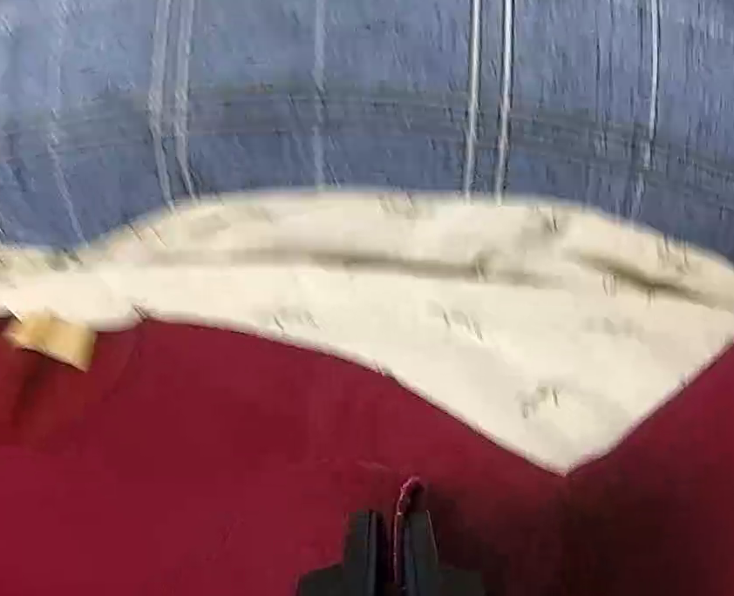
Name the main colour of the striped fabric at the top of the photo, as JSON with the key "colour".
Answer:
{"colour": "blue"}
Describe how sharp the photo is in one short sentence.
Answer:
The photo is blurry, with visible motion blur.
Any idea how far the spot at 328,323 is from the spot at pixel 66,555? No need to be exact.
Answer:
Approx. 14 cm
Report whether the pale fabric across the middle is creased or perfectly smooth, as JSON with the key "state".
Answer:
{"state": "creased"}
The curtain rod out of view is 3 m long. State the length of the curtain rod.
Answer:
3 m long
